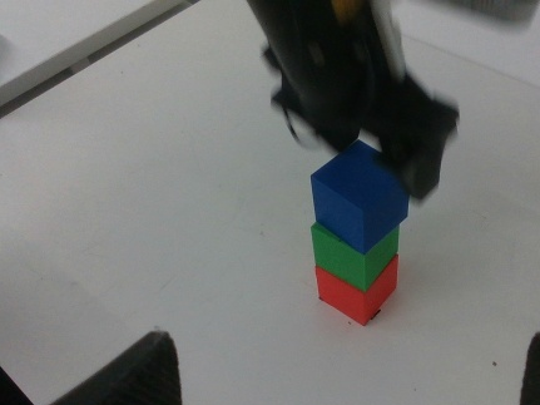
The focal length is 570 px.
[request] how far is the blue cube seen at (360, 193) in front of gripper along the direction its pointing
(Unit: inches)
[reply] 10.2
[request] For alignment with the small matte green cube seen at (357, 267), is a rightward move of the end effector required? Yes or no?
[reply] Yes.
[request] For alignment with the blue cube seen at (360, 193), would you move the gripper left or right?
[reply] right
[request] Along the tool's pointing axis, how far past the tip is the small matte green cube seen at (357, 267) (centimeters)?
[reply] 29.2
